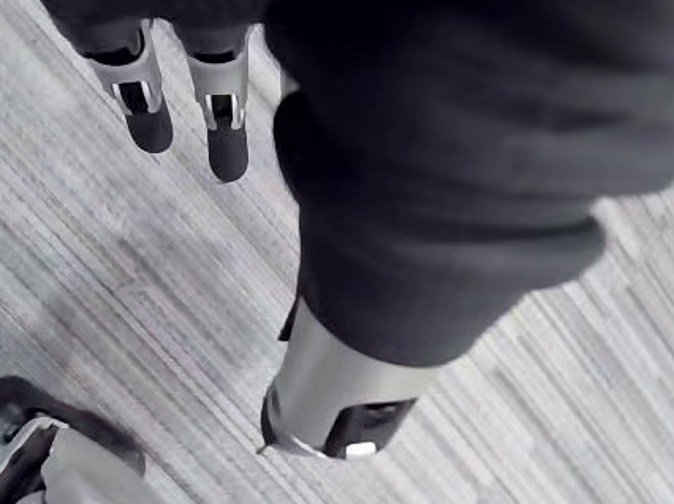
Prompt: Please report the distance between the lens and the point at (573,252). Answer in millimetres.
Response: Approx. 84 millimetres.

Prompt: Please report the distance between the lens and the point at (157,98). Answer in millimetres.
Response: Approx. 166 millimetres.

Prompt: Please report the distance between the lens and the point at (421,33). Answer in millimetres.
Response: Approx. 57 millimetres.

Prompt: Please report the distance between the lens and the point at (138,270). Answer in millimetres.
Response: Approx. 549 millimetres.

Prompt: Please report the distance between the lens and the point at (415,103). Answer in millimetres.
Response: Approx. 62 millimetres.

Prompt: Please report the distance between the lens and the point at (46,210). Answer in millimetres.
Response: Approx. 508 millimetres.

